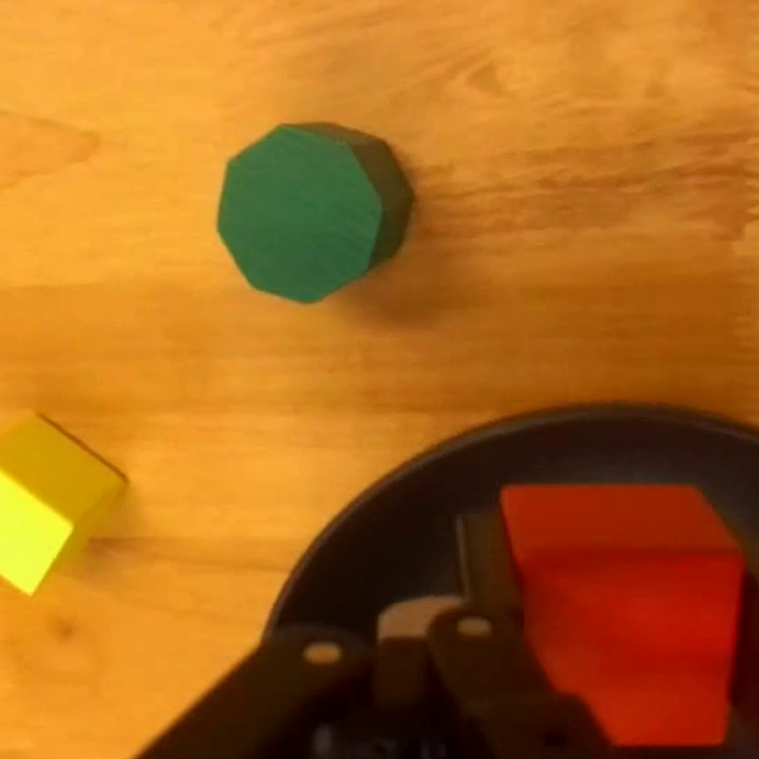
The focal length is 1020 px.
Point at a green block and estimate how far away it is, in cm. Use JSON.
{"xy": [316, 195], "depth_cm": 22.6}
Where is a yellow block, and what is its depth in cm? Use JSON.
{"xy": [31, 497], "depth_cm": 27.9}
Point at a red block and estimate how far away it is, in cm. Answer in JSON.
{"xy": [626, 553], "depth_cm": 14.7}
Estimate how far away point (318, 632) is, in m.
0.12
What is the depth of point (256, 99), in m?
0.26
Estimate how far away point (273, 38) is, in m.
0.25
